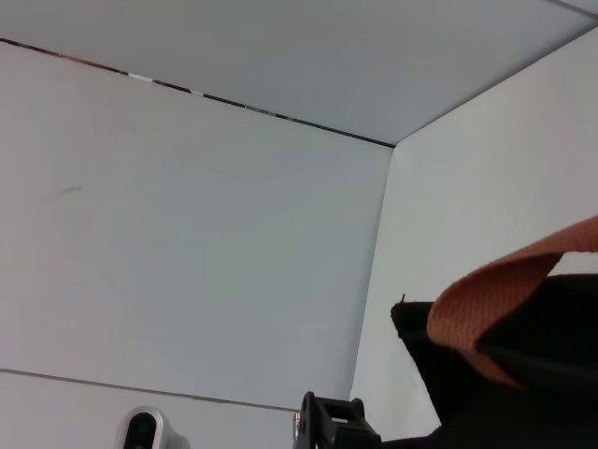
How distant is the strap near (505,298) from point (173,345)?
59.6 centimeters

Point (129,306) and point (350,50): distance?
42.1 centimeters

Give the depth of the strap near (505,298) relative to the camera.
21.2 centimeters

